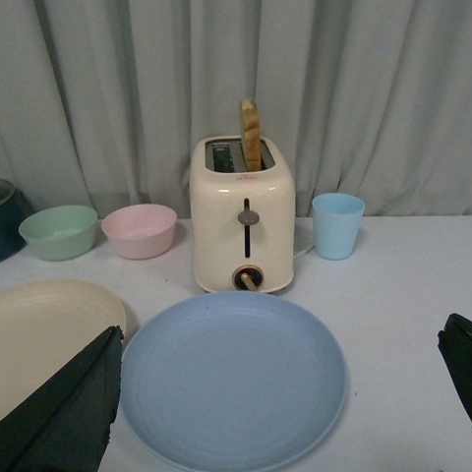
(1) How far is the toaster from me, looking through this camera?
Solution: Somewhere near 44.9 cm.
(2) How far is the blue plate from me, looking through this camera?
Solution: Somewhere near 39.6 cm.
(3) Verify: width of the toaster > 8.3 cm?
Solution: Yes.
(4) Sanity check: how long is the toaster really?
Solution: Looks like 19.5 cm.
